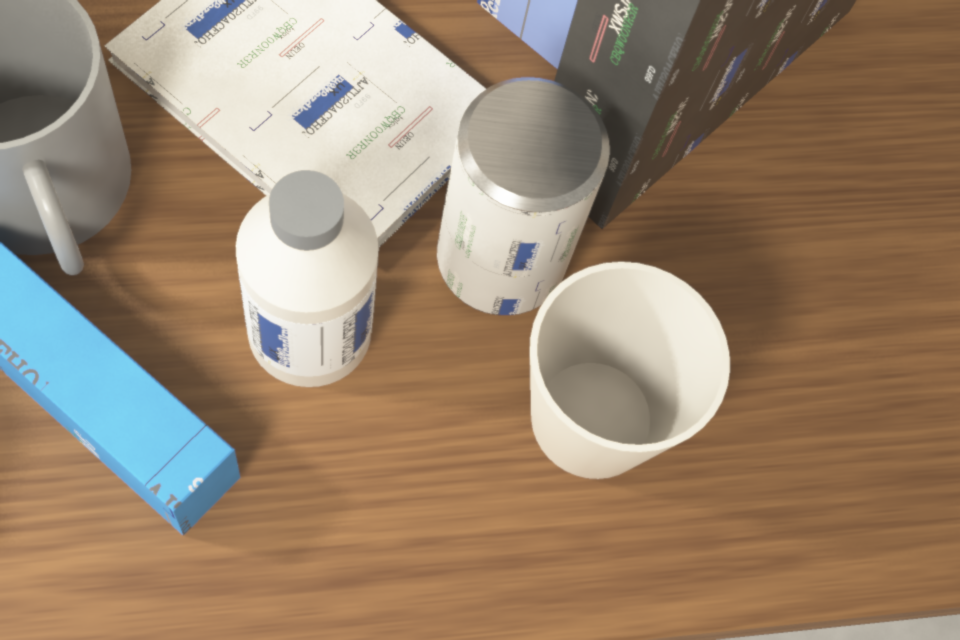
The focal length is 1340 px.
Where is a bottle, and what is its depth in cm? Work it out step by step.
Pixel: (308, 280)
Edge pixels: (240, 278), (375, 278)
Size in the image = 375 - 240 = 135 px
True size ≈ 5.7 cm
Depth = focal length × true size / size in the image = 1340 × 5.7 / 135 = 56.6 cm
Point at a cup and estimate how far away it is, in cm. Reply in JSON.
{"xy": [623, 368], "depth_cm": 66.2}
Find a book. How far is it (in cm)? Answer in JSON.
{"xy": [307, 94], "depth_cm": 69.5}
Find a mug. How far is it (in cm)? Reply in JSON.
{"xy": [64, 148], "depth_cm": 58.9}
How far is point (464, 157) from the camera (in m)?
0.570
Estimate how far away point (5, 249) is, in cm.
61.0
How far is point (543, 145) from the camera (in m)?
0.573
